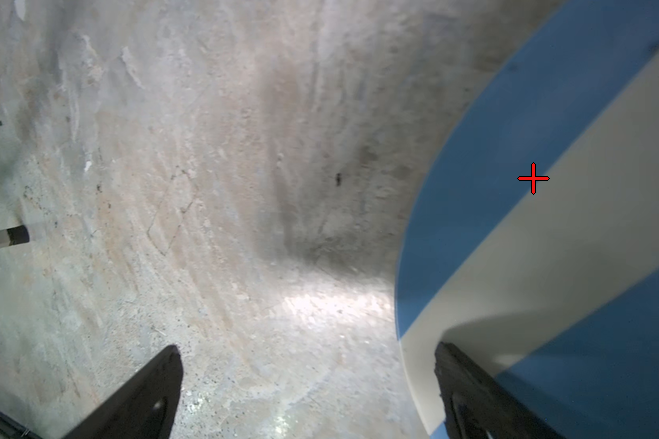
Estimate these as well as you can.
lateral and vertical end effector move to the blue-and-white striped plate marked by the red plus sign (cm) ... 6 to the right; 6 up
